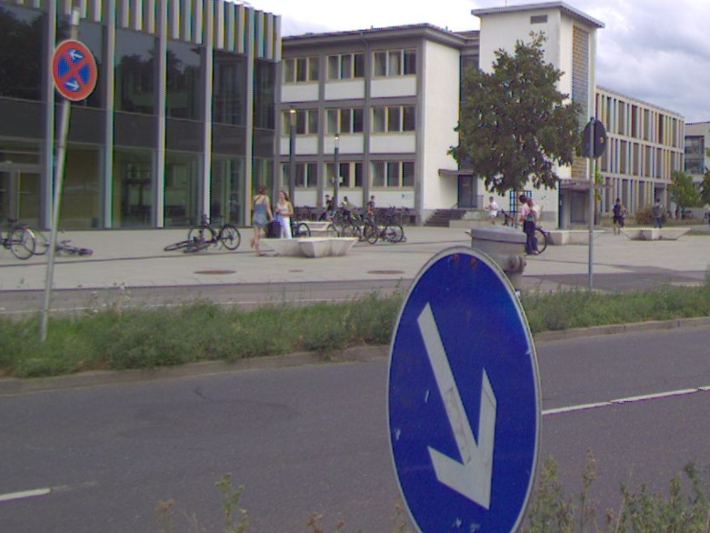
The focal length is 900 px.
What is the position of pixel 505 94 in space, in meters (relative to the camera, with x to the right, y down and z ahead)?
(4.05, -4.50, 23.89)

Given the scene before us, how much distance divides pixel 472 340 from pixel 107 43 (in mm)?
30498

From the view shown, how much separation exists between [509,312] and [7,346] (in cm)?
540

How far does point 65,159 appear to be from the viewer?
7698cm

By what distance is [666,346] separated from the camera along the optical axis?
9398 millimetres

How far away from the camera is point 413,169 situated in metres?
52.7

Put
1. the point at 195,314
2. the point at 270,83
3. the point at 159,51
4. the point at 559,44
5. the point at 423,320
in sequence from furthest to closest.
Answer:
the point at 270,83 > the point at 559,44 > the point at 159,51 > the point at 423,320 > the point at 195,314

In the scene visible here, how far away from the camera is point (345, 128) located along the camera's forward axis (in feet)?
182

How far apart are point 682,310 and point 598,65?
154ft

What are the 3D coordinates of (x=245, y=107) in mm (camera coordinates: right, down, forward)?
(-4926, -7174, 43447)

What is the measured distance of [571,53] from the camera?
53.9 metres

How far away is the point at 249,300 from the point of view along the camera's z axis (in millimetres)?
12310

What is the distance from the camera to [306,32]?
56353 mm

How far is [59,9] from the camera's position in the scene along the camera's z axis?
118 ft

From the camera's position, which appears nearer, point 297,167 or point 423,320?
point 423,320

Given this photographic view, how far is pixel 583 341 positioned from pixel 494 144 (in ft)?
45.6

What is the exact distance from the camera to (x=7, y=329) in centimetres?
905

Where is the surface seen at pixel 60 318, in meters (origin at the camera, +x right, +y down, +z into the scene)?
(-3.19, 0.53, 10.98)

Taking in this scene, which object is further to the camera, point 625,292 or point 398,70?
point 398,70

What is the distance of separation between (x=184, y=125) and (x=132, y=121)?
99.5 inches

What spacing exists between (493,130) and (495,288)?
1301 centimetres

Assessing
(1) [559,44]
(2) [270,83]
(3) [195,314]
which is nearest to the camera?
(3) [195,314]

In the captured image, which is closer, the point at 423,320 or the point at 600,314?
the point at 423,320
